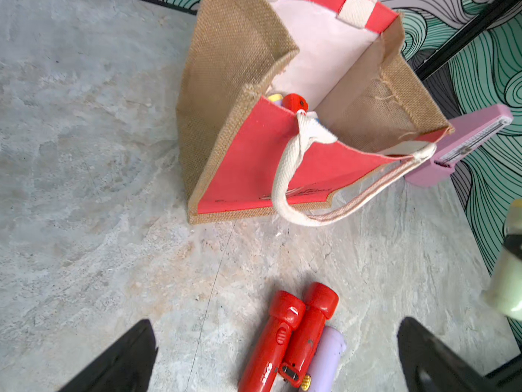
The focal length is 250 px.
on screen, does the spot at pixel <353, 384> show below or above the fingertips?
below
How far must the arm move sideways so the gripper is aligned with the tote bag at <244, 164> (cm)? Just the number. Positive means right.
-3.1
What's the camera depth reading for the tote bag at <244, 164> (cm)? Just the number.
24.8
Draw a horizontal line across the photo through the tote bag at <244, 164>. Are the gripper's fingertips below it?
yes
